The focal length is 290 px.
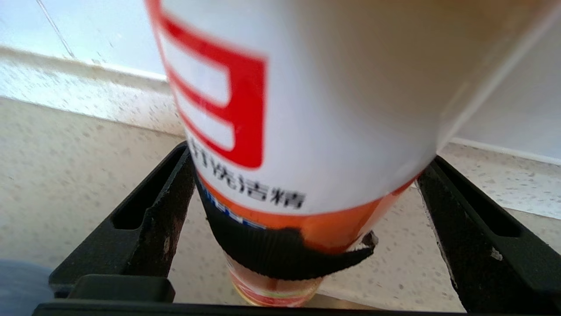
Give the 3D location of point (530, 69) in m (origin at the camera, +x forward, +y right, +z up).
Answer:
(0.158, 0.139, 0.052)

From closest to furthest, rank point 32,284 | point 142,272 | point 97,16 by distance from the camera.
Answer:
point 142,272 < point 32,284 < point 97,16

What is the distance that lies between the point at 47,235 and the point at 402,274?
22.4cm

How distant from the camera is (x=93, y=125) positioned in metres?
0.226

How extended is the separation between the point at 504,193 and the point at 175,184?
9.58 inches

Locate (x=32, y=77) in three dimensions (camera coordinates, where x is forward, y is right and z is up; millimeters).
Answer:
(219, -193, 66)

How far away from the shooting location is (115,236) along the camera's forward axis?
7.2 cm

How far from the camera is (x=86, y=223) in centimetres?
18.1

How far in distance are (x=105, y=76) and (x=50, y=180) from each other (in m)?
0.083

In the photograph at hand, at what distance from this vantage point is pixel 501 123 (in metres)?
0.189

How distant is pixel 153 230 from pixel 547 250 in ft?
0.335

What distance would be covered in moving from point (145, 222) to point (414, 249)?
177 mm

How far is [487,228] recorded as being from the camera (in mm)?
77

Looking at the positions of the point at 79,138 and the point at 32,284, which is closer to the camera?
the point at 32,284

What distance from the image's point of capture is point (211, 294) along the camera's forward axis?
0.542ft

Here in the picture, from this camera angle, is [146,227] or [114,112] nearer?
[146,227]

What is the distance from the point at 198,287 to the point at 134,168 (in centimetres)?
9.9

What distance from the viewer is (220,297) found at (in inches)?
6.49

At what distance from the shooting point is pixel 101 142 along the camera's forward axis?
0.714ft

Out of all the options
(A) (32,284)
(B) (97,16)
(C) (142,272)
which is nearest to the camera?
(C) (142,272)

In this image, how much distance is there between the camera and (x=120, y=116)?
0.740 feet

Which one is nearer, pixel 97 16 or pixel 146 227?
pixel 146 227

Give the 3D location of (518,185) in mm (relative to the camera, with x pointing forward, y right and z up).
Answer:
(213, 178, -18)
